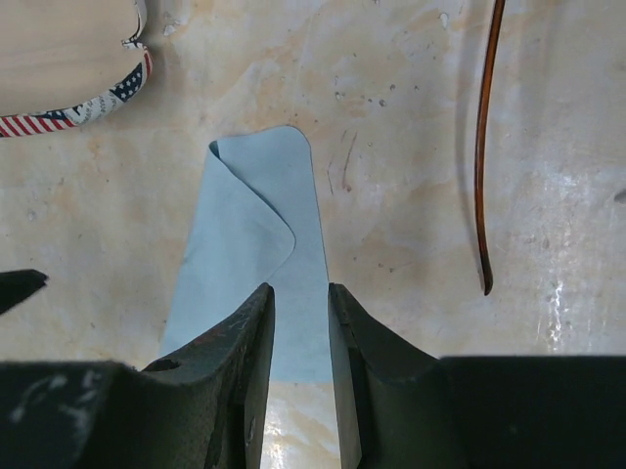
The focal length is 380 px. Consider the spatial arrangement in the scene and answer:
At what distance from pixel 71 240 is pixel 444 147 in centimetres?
24.5

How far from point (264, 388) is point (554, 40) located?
0.160 metres

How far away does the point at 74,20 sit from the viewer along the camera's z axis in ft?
0.728

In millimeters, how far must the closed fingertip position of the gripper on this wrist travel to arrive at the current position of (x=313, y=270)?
48

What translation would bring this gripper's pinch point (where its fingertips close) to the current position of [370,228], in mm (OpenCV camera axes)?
(31, -25, 32)

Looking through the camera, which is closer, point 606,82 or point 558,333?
point 606,82

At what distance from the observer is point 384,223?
0.585ft

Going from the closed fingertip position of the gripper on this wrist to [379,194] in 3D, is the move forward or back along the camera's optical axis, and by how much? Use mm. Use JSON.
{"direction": "forward", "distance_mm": 28}

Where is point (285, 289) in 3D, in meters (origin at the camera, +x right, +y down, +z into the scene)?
(-0.015, 0.028, 0.205)

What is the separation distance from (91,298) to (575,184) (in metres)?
0.288

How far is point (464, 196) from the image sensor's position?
0.163m

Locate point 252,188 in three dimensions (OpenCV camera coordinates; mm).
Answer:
(-31, -26, 200)

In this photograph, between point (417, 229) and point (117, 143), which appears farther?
point (117, 143)

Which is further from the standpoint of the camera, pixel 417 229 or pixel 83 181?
pixel 83 181

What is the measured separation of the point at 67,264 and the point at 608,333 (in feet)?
1.025

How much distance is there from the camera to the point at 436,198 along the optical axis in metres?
0.168

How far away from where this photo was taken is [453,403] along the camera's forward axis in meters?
0.035

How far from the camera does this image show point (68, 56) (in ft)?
0.751

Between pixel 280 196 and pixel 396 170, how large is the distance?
0.060 meters

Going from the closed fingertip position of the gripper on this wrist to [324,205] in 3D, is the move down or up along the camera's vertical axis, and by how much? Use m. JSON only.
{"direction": "up", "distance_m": 0.036}

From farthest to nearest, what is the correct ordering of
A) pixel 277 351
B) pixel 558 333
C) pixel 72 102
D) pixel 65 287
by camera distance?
pixel 65 287 > pixel 72 102 > pixel 277 351 > pixel 558 333

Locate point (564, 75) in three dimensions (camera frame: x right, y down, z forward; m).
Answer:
(0.095, -0.061, 0.142)

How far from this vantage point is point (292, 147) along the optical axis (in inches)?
7.39

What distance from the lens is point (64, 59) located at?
0.231 m

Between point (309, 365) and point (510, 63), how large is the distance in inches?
6.68

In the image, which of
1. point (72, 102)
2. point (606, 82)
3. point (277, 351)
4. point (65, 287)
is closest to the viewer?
point (606, 82)

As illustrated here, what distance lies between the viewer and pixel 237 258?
21.2 centimetres
